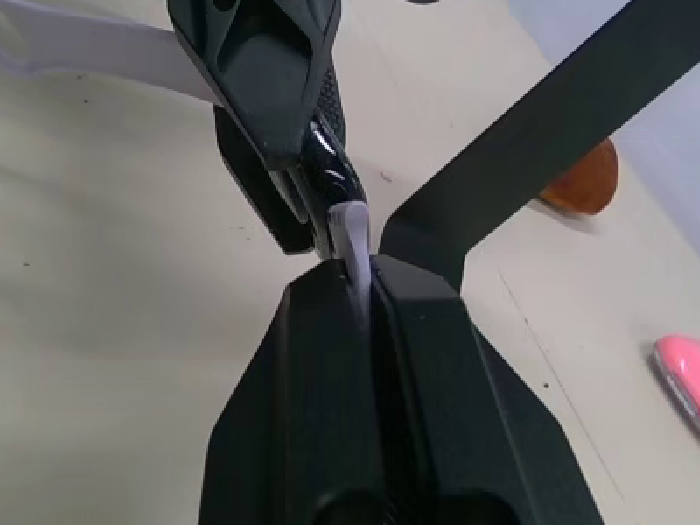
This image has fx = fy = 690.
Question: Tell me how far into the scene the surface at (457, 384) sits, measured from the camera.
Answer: about 6.8 cm

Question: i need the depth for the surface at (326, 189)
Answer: about 10.5 cm

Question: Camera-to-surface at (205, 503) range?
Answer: about 6.4 cm

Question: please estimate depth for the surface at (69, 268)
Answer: about 21.1 cm

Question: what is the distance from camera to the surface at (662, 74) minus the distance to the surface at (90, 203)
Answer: about 4.8 cm

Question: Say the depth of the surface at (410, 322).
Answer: about 7.5 cm

